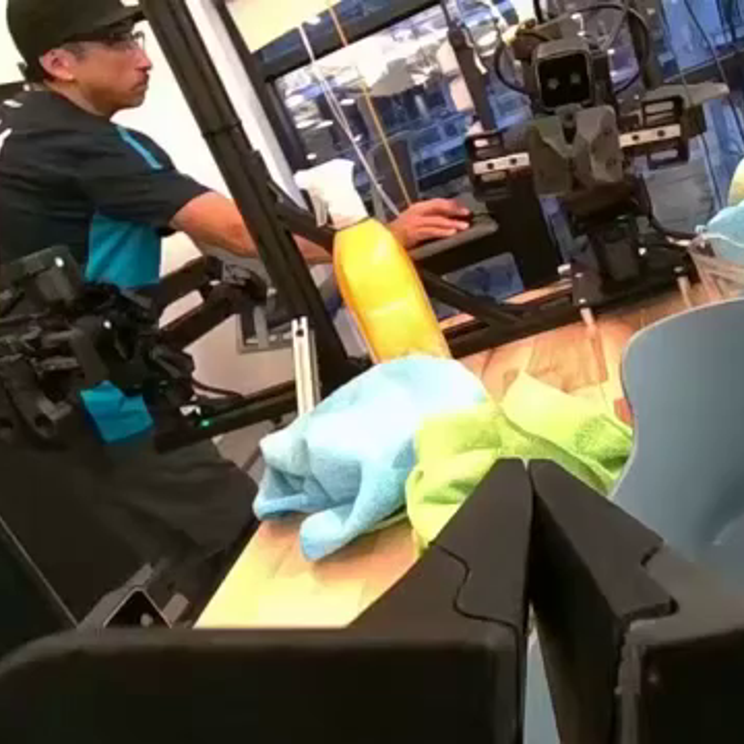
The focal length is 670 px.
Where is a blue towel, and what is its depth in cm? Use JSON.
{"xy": [339, 457], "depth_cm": 49.0}
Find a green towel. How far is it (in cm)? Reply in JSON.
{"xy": [546, 424], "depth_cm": 42.5}
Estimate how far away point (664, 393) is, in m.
0.301
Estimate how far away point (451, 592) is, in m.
0.064
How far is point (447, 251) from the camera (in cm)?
122.3
